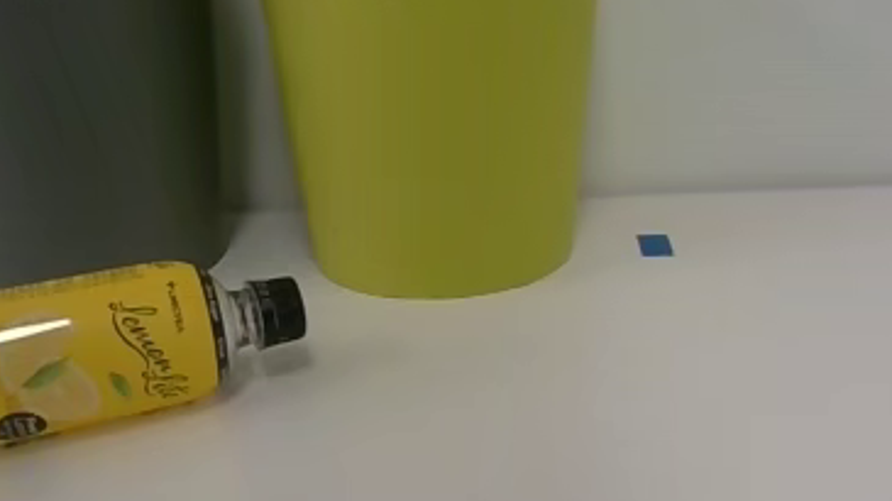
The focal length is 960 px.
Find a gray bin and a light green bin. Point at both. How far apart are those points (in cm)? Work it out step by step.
Gray bin: pixel (50, 59), depth ≈ 47.8 cm
Light green bin: pixel (433, 45), depth ≈ 45.7 cm
Offset across the image ≈ 19.2 cm
Depth offset = 47.8 - 45.7 = 2.1 cm
Straight-line distance = √(offset across the image² + depth offset²) = √(19.2² + 2.1²) = 19.3 cm
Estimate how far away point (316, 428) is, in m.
0.41
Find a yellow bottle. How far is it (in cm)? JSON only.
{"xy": [50, 367], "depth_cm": 38.3}
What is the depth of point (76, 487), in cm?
37.6
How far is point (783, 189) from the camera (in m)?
0.68
